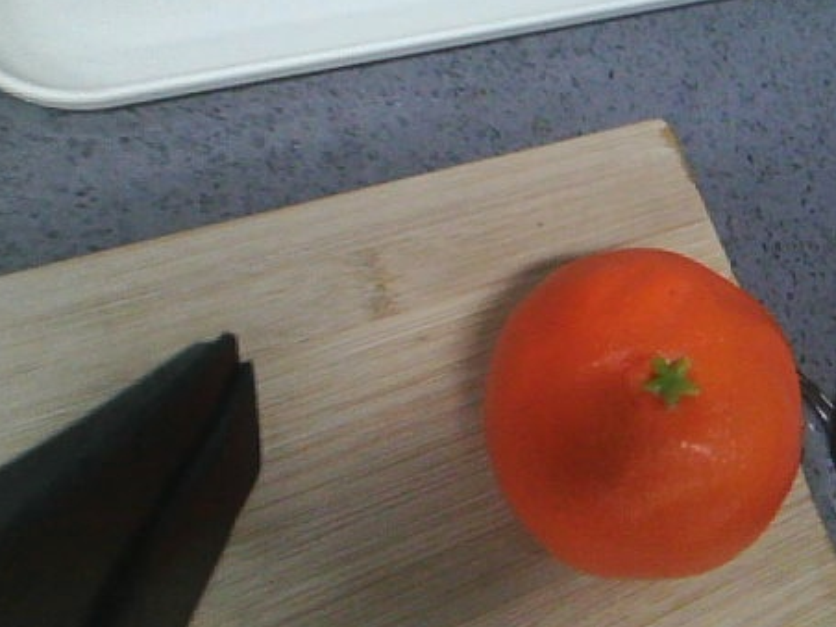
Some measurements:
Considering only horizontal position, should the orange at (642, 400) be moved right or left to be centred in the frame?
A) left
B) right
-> A
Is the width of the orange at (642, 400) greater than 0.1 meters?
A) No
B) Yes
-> A
